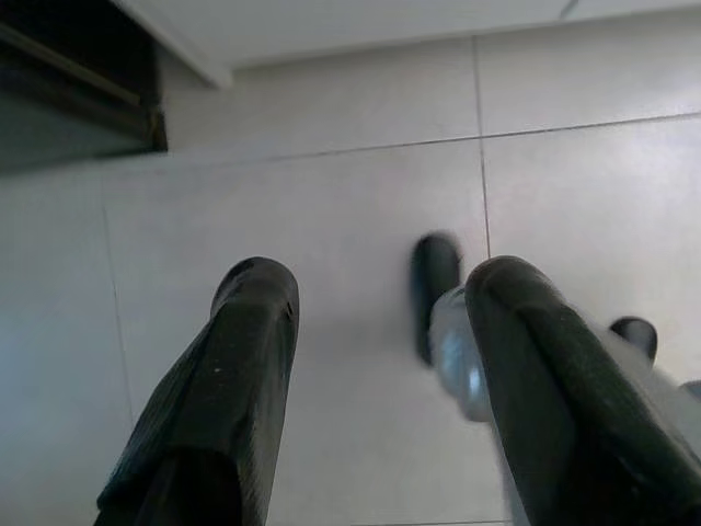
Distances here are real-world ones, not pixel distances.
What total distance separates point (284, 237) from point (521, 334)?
1.940 feet

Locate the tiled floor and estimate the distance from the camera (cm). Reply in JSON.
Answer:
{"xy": [328, 220], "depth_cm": 64.2}

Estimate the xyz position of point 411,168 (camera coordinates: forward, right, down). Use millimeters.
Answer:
(631, 80, -132)

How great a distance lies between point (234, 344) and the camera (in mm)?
68

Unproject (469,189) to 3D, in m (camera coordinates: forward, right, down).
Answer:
(0.626, 0.161, -0.102)

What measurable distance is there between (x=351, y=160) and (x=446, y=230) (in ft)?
0.550

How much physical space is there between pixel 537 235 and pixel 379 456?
1.301 ft

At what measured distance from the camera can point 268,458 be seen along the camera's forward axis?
0.236 ft

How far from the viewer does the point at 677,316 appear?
24.01 inches

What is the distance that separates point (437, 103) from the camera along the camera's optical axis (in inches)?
24.58

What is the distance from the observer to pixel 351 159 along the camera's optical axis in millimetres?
636

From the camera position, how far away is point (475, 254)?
2.064 ft

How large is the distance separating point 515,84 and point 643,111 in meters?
0.175

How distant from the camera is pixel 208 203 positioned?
0.653m

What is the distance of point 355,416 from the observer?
0.661 metres
